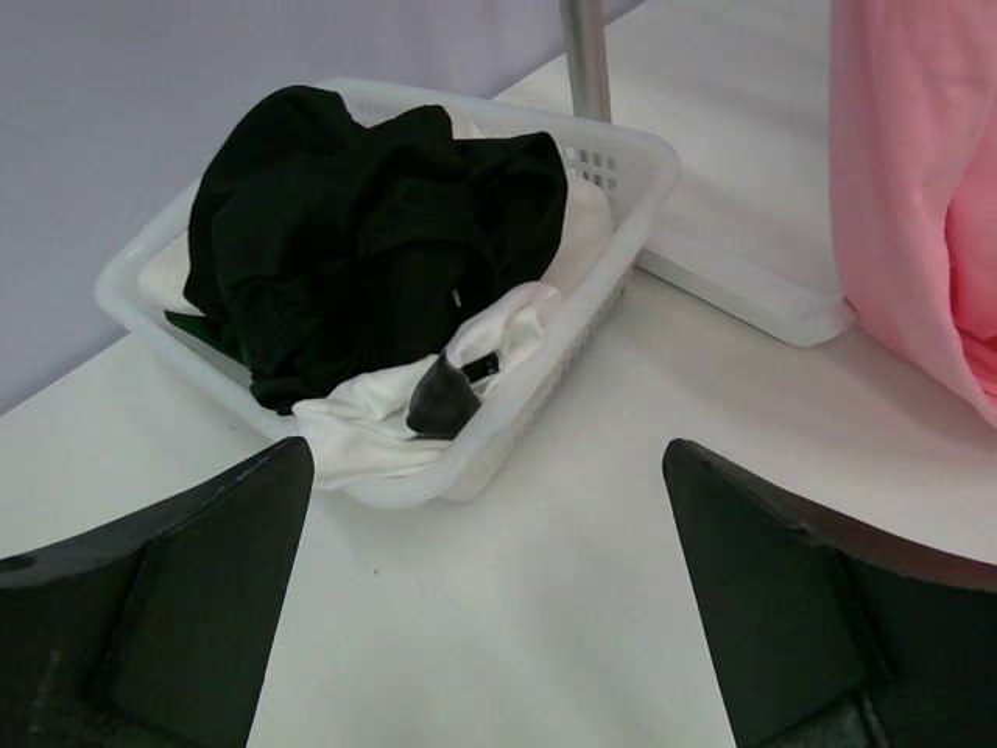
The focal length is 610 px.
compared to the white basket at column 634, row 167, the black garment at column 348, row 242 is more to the left in this shot.
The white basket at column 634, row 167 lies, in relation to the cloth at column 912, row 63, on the left side of it in the image.
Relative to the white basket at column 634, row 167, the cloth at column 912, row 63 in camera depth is closer.
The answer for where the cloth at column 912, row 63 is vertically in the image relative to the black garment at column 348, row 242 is up.
